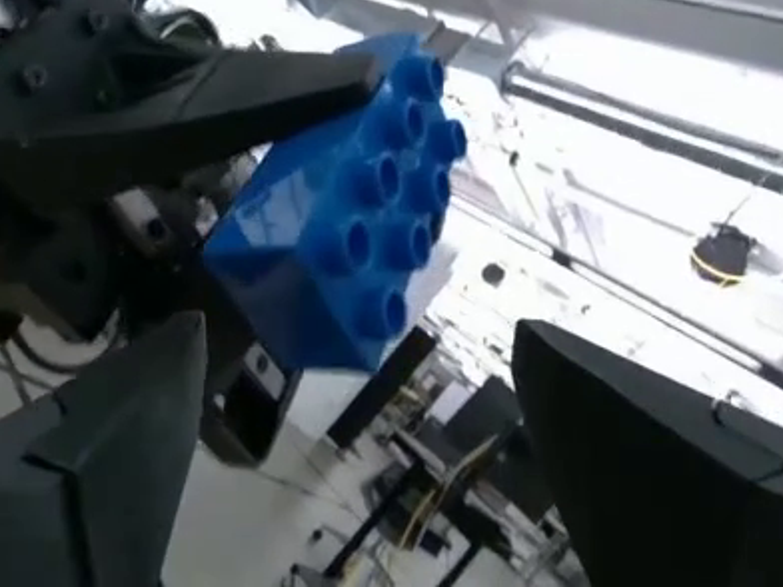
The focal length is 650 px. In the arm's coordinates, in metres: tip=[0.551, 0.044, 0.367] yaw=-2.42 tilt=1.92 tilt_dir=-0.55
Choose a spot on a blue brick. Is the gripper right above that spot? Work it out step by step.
Blue brick: at (320, 246)
Spot straight below the gripper: (362, 342)
Error right in the image ~ -0.016 m
Error up in the image ~ -0.006 m (measured parallel to the ground, though from here the point appears above the landing spot)
Image right, in the arm's axes = (cos(yaw), sin(yaw)) = (cos(-2.42), sin(-2.42)) = (-0.751, -0.661)
Image up, in the arm's axes = (-sin(yaw), cos(yaw)) = (0.661, -0.751)
Move = error right * image right + error up * image up = -0.016 * (-0.751, -0.661) + (-0.006) * (0.661, -0.751) = (0.008, 0.015) m
Goal = tip + move = (0.551, 0.044) + (0.008, 0.015) = (0.559, 0.059) m
Distance to move = sqrt(0.008**2 + 0.015**2) = 0.017 m
Lined up (within 0.02 m)? 0.017 < 0.02, so yes
